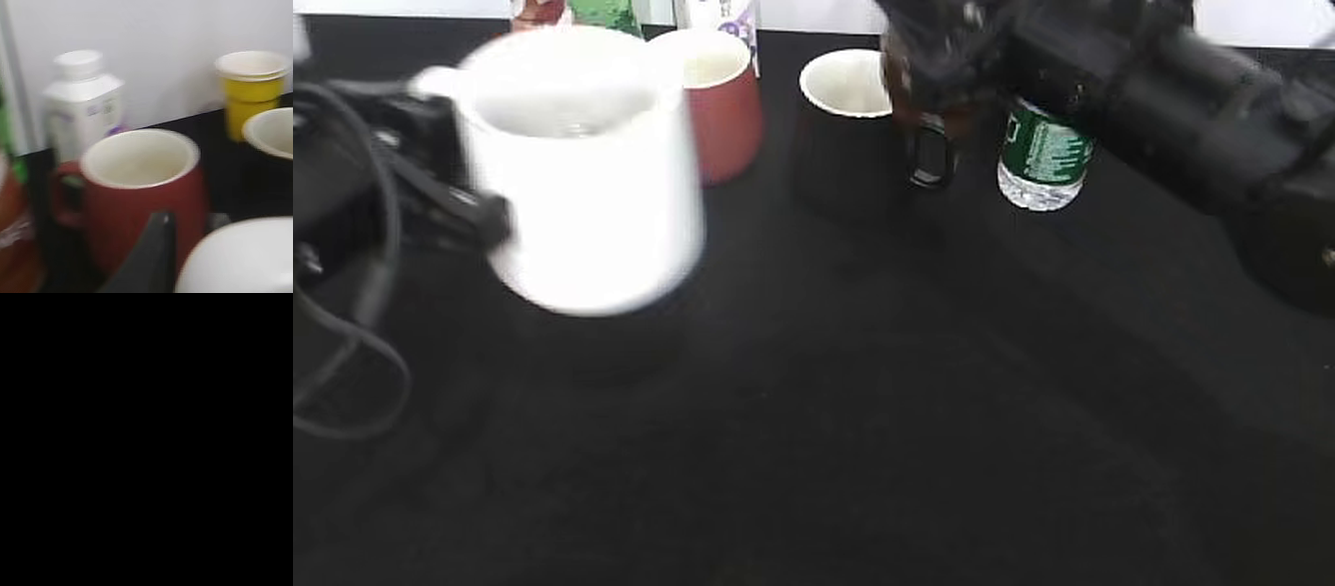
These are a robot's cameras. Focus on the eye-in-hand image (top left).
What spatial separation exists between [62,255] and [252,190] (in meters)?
0.14

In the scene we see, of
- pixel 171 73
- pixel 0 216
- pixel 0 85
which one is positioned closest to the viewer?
pixel 0 216

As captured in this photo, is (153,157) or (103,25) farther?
(103,25)

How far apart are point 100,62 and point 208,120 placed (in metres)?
0.18

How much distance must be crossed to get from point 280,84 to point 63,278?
28.4 centimetres

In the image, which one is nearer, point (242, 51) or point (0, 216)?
point (0, 216)

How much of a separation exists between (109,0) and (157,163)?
207 millimetres

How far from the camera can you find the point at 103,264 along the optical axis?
1.027 feet

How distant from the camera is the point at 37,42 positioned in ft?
1.50

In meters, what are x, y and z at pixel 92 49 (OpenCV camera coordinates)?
(-0.055, -0.100, 0.478)

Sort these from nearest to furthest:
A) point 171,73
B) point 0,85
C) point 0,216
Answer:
1. point 0,216
2. point 0,85
3. point 171,73

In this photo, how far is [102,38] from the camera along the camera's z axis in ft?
1.57

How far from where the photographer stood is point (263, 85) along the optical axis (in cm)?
45.5

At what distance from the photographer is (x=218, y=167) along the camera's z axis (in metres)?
0.45

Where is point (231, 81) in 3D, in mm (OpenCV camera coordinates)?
(87, -66, 466)

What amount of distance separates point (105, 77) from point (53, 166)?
113 millimetres

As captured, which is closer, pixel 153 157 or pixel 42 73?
pixel 153 157

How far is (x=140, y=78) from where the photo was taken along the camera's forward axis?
0.51m

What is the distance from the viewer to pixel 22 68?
0.46 metres

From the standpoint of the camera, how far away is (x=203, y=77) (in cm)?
54.3

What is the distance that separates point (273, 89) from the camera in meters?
0.46

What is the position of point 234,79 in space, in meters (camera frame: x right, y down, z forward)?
(0.089, -0.068, 0.461)

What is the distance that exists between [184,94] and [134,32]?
0.323 ft
